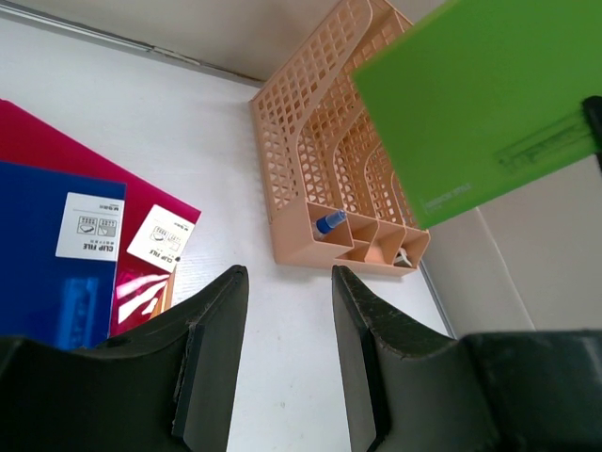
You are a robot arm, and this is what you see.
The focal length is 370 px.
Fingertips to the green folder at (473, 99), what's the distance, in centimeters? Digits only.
37.1
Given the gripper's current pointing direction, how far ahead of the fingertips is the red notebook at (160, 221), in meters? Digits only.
0.196
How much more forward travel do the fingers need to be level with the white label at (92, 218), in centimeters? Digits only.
16.2
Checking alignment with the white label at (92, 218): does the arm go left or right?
left
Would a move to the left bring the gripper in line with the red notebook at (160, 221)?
Yes
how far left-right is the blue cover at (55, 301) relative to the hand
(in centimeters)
left 21.8
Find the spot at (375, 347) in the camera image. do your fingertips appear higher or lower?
Higher
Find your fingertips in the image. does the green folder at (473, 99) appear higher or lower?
Higher
